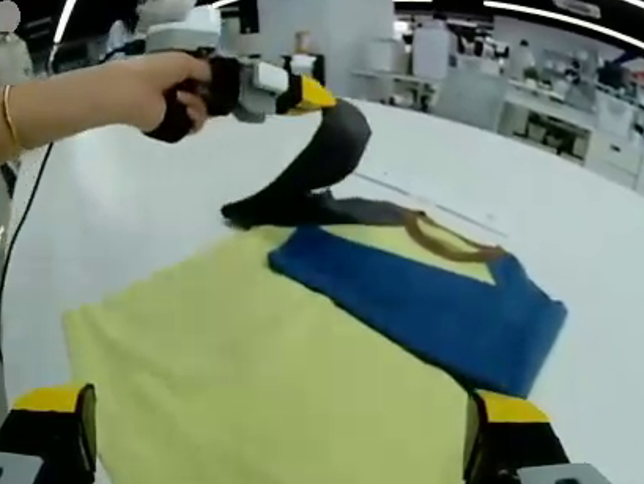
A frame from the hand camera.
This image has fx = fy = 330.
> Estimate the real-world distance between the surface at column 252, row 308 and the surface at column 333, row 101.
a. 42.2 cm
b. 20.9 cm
b
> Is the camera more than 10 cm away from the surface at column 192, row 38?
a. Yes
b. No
a
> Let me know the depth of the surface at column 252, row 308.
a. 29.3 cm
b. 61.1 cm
a
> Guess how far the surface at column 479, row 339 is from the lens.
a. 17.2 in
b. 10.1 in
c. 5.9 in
b
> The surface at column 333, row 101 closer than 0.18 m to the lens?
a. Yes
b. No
b
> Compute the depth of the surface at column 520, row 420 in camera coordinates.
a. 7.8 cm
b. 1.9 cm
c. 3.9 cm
a
